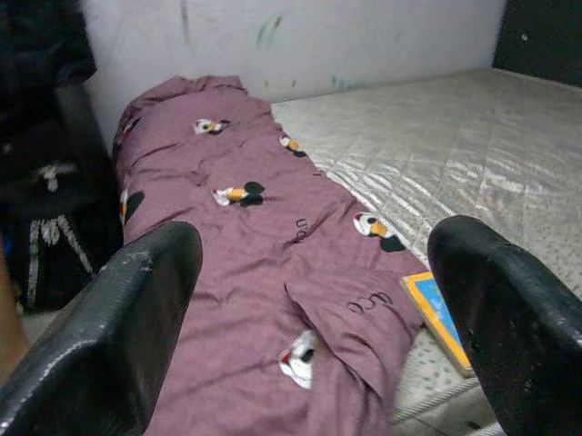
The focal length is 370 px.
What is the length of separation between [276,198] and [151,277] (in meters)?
0.749

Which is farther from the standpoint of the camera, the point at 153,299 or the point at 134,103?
the point at 134,103

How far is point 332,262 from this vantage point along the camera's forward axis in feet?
2.056

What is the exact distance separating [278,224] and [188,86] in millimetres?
823

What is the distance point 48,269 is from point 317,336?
3.076ft

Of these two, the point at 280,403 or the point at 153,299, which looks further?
the point at 280,403

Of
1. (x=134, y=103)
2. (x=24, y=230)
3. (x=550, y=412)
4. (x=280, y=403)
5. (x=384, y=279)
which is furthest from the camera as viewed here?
(x=134, y=103)

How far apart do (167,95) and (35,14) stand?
0.455 m

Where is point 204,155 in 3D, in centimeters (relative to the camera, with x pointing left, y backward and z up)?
(24.1, -101.0, 17.2)

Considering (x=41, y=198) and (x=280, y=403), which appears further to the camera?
(x=41, y=198)

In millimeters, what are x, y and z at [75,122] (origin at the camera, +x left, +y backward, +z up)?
(613, -1041, 273)

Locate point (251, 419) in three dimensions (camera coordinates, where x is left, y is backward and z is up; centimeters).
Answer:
(4.4, -39.7, -21.5)

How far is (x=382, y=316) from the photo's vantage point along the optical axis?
0.460 metres

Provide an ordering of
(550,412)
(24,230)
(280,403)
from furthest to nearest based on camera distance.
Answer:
(24,230) → (280,403) → (550,412)

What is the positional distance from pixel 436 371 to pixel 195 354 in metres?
0.310

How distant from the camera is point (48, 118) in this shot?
0.962 meters

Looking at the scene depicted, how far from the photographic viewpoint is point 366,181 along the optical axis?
895mm

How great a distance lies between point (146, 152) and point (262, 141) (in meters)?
0.327

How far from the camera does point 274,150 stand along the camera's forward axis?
3.331 ft

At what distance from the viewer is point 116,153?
126.2 centimetres

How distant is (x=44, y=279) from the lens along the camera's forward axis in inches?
41.61

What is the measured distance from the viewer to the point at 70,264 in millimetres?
1068

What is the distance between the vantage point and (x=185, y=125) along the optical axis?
116.0 cm
